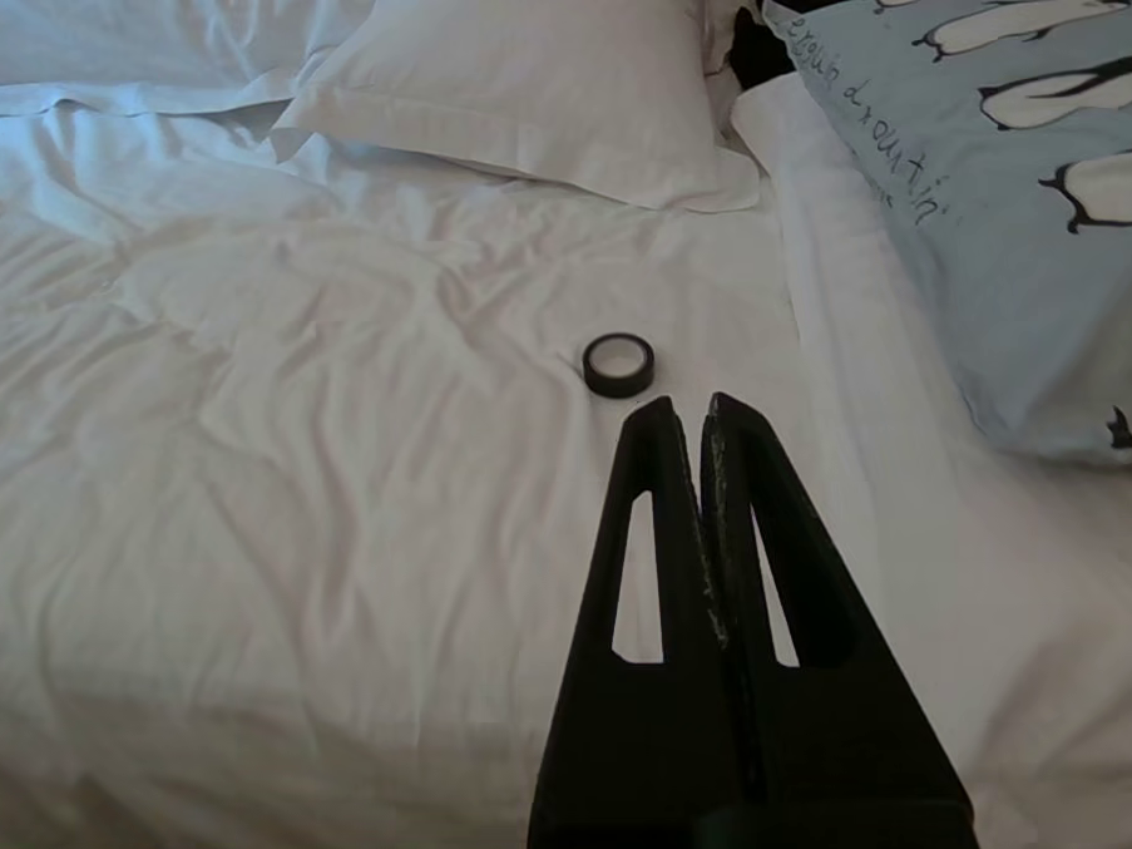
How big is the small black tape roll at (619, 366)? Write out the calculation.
Real span ≈ 5.5 cm
Edges: (583, 366), (655, 366)
Apparent span = 655 - 583 = 72 px
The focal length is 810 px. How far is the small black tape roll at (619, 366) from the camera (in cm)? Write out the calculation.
Distance from the camera = focal length · real span / apparent span = 810 · 5.5 / 72 = 61.9 cm
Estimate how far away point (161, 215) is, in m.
0.76
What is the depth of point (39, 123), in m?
0.88
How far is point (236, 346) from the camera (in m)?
0.63
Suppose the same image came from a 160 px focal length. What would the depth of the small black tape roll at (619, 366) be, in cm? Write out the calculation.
Distance from the camera = focal length · real span / apparent span = 160 · 5.5 / 72 = 12.2 cm
